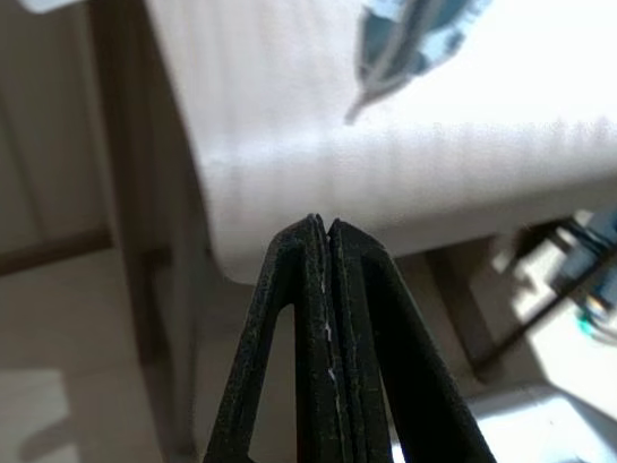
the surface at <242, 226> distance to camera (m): 0.28
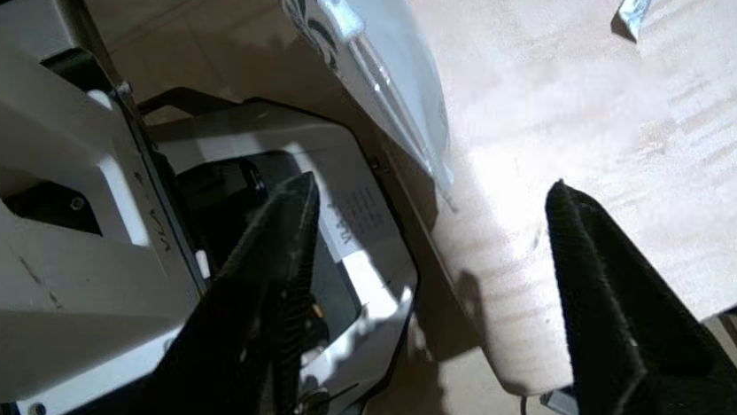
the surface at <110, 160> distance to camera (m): 0.36
